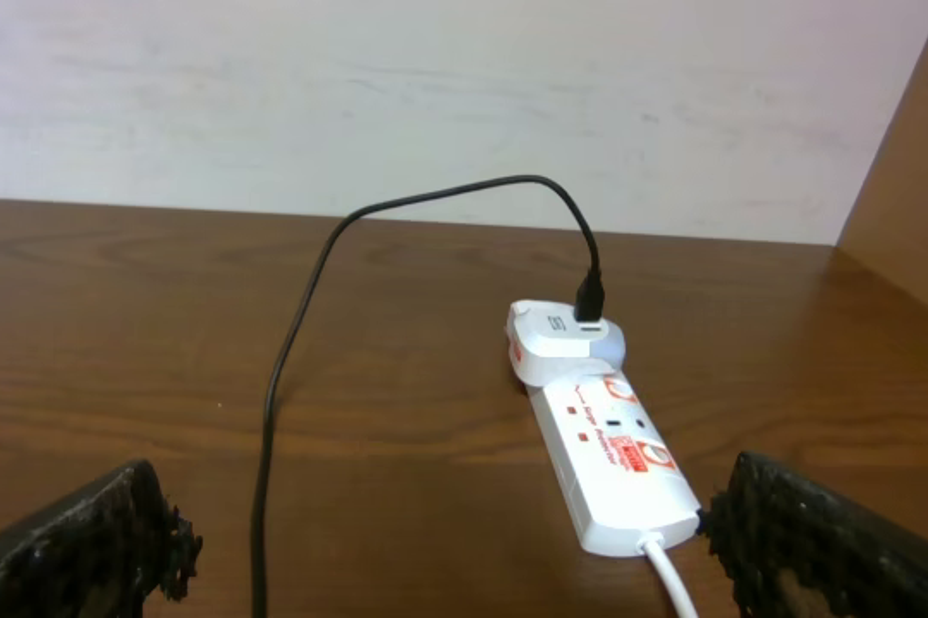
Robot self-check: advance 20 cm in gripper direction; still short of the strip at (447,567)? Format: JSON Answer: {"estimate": false}
